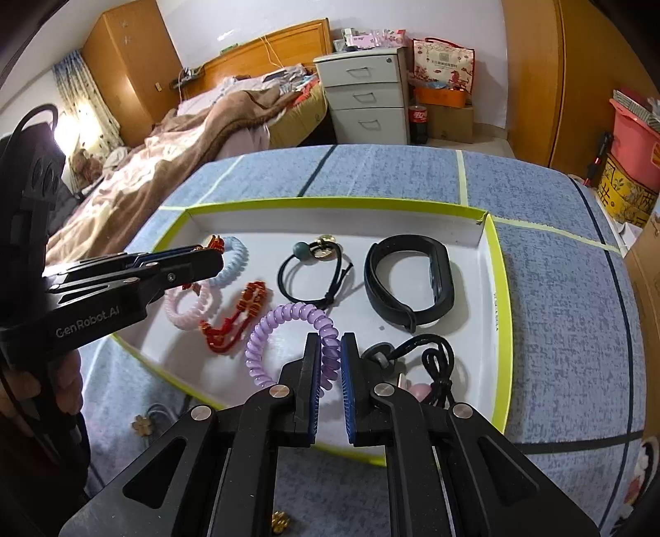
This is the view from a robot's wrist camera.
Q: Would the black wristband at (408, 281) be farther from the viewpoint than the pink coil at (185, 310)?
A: No
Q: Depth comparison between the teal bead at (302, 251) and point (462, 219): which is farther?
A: The teal bead at (302, 251)
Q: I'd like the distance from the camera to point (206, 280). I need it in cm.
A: 18 cm
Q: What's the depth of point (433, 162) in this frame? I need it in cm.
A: 23 cm
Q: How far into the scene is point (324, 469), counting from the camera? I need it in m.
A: 0.10 m
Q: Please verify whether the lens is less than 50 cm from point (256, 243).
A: Yes
